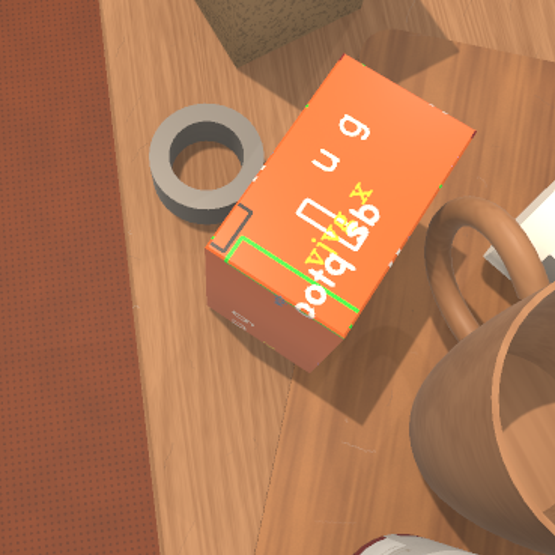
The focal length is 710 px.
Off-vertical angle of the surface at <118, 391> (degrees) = 90
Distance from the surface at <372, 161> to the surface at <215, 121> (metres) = 0.096
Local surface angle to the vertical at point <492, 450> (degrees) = 1
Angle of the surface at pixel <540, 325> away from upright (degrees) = 5
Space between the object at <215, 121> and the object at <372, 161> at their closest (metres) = 0.010
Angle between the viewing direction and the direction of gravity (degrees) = 16
